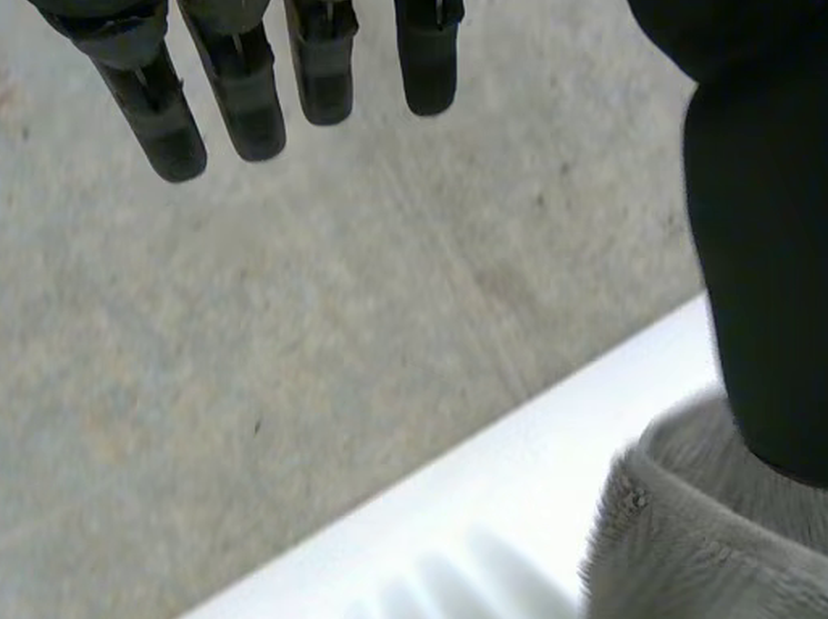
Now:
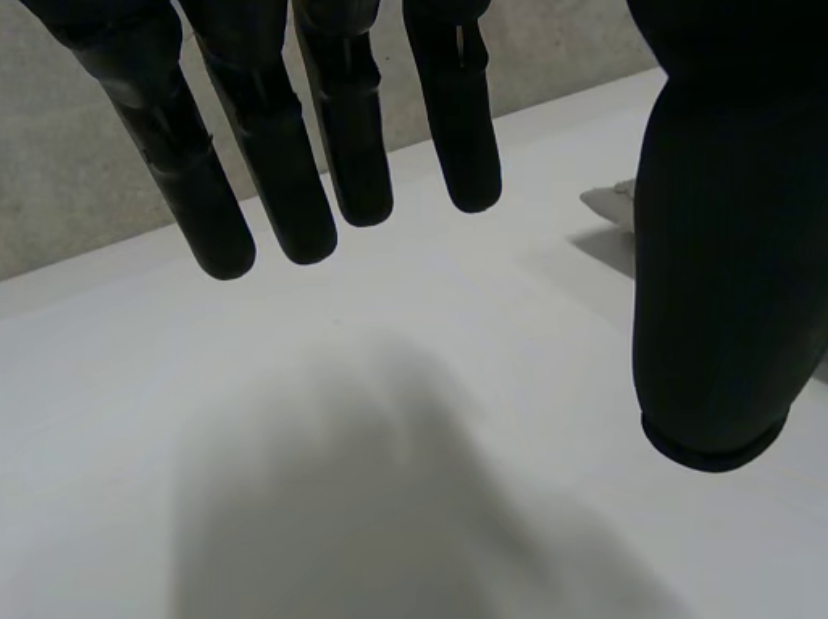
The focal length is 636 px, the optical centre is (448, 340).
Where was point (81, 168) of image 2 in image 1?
[65, 578]
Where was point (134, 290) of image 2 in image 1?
out of view
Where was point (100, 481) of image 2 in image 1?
out of view
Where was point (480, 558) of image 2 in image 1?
out of view
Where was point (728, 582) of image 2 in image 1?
out of view
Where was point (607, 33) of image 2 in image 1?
[649, 264]
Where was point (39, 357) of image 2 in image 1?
out of view
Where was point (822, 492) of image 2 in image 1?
out of view
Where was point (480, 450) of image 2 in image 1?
out of view
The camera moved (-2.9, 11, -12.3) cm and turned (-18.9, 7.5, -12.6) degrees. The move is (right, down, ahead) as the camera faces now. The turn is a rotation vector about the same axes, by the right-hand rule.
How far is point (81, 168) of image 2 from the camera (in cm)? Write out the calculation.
Same point in image 1: (65, 578)
Lens distortion: small
With the camera's turn undone = (65, 578) rotated by (18.9, -7.5, 12.6) degrees = (-60, 270)
Parallax in x = -60 − 81 = -141 px
Pixels from centre = -60 − 448 = -508 px
Depth = (focal length × move right − pixels from centre × move ahead) / parallax = (636 × (-2.9) − (-508) × (-12.3)) / (-141) = (-1844.4 − 6248.4) / (-141) = -8092.8 / (-141) = 57.4 cm
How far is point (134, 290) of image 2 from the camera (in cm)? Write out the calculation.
Same point in image 1: out of view, so can't triangulate
Depth ≈ 49.4 cm
